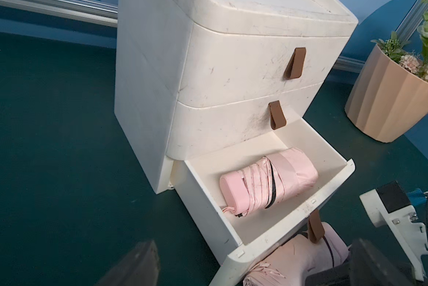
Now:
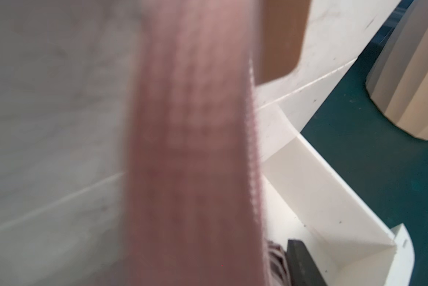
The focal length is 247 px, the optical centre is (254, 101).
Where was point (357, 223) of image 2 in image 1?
[330, 154]
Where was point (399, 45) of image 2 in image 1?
[360, 84]
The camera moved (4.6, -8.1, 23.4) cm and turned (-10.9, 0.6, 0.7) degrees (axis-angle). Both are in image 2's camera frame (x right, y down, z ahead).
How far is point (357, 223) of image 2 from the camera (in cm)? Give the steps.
Match in image 1: (330, 154)
Lens distortion: small, but non-square pixels can throw off triangulation
Estimated depth ~ 17.9 cm
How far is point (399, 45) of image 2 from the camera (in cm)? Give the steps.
Match in image 1: (360, 84)
Lens distortion: small
Corrected for the turn = (360, 84) rotated by (10.9, -0.6, -0.7) degrees = (360, 34)
Disparity in x = 360 - 399 = -39 px
Pixels from centre = 360 - 254 = 106 px
Depth = (focal length * move right - pixels from centre * move ahead) / disparity = (247 * 4.6 - 106 * 23.4) / (-39) = (1136.2 - 2480.4) / (-39) = -1344.2 / (-39) = 34.5 cm
